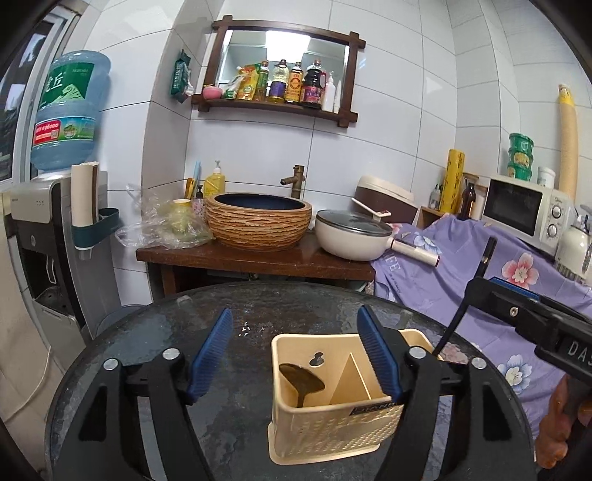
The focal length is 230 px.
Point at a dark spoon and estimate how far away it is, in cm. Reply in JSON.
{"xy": [307, 383], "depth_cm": 18.2}
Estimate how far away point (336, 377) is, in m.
0.191
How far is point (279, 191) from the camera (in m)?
1.057
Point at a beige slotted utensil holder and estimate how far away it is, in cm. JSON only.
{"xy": [346, 420], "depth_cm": 12.1}
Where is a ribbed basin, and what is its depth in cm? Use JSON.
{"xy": [262, 222], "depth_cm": 65.6}
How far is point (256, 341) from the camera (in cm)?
36.3
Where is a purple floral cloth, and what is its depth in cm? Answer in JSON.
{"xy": [432, 291], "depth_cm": 66.0}
